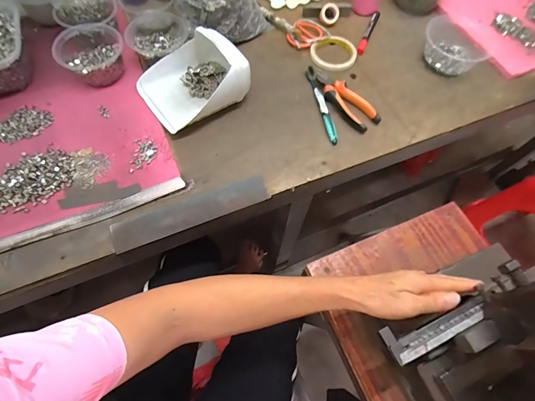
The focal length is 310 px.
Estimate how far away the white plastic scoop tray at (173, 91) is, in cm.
55.1
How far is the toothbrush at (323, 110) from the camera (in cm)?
58.6
